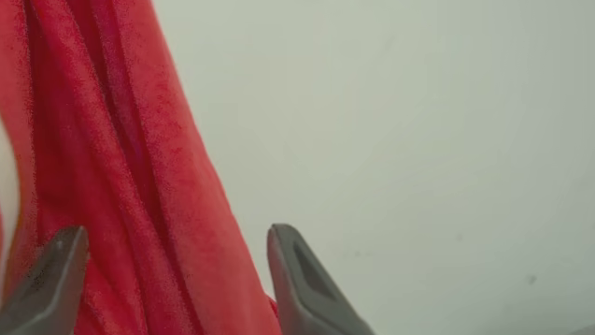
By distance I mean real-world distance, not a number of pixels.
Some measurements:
The estimated distance from point <458, 223> to point <244, 13> is 36.8 centimetres.
In this image, the depth of point <458, 223> is roughly 59.0 centimetres.
As far as I can tell, point <348, 157> is 61.4 centimetres from the camera.
The real-world distance between point <390, 205> and point <348, 157> is approximately 8.0 centimetres.
Looking through the camera, point <249, 122> is about 64.5 centimetres away.
From the lens, point <436, 92> is about 55.7 centimetres away.
